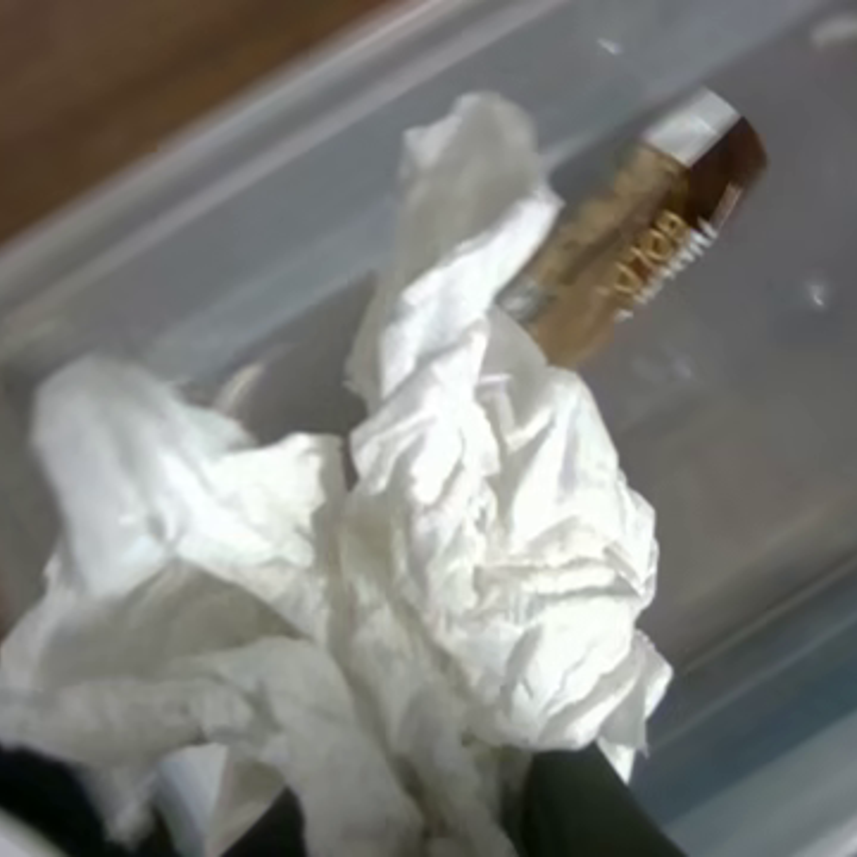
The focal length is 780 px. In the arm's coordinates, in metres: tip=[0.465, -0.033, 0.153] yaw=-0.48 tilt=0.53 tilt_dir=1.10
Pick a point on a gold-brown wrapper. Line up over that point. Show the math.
Gold-brown wrapper: pixel (639, 215)
Where the gripper would land: (453, 709)
Gap right in the image ≈ 0.057 m
Gap up in the image ≈ 0.118 m
Image right, in the arm's axes = (cos(yaw), sin(yaw)) = (cos(-0.48), sin(-0.48)) = (0.887, -0.462)
Image up, in the arm's axes = (-sin(yaw), cos(yaw)) = (0.462, 0.887)
Move = gap right × image right + gap up × image up = 0.057 × (0.887, -0.462) + 0.118 × (0.462, 0.887) = (0.105, 0.078) m
Target = tip + move = (0.465, -0.033) + (0.105, 0.078) = (0.570, 0.045) m
Length of the move = √(0.105² + 0.078²) = 0.131 m
Lined up before the move (within 0.02 m)? 0.131 ≥ 0.02, so no
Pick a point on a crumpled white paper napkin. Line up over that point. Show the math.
Crumpled white paper napkin: pixel (391, 572)
Where the gripper would land: (453, 709)
Gap right in the image ≈ -0.008 m
Gap up in the image ≈ 0.017 m
Image right, in the arm's axes = (cos(yaw), sin(yaw)) = (cos(-0.48), sin(-0.48)) = (0.887, -0.462)
Image up, in the arm's axes = (-sin(yaw), cos(yaw)) = (0.462, 0.887)
Move = gap right × image right + gap up × image up = -0.008 × (0.887, -0.462) + 0.017 × (0.462, 0.887) = (0.001, 0.019) m
Target = tip + move = (0.465, -0.033) + (0.001, 0.019) = (0.466, -0.014) m
Length of the move = √(0.001² + 0.019²) = 0.019 m
Lined up before the move (within 0.02 m)? 0.019 < 0.02, so yes
